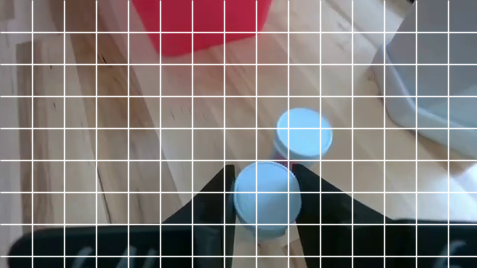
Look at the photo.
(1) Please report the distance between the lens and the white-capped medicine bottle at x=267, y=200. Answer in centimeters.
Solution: 8.9 centimetres
